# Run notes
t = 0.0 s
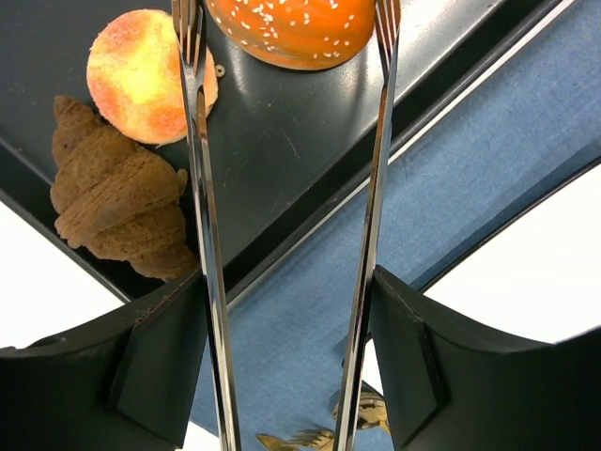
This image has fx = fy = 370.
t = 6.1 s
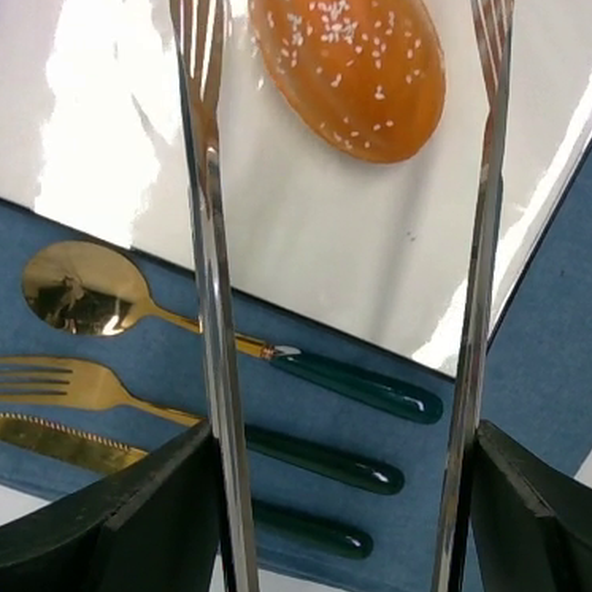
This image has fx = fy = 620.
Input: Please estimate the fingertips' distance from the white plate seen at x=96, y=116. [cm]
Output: The distance separating the white plate seen at x=96, y=116 from the fingertips is 15.7 cm.
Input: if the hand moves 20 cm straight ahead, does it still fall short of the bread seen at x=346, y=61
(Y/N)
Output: N
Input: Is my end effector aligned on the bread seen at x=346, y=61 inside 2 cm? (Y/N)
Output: N
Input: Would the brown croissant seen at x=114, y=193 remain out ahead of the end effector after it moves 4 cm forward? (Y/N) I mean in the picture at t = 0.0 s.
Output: Y
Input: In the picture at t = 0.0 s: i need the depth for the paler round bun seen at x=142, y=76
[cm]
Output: The z-distance from the camera to the paler round bun seen at x=142, y=76 is 17.7 cm.
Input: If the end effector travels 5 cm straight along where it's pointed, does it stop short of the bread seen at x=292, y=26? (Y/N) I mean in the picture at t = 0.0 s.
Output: Y
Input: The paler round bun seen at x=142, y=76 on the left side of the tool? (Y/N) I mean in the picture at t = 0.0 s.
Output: Y
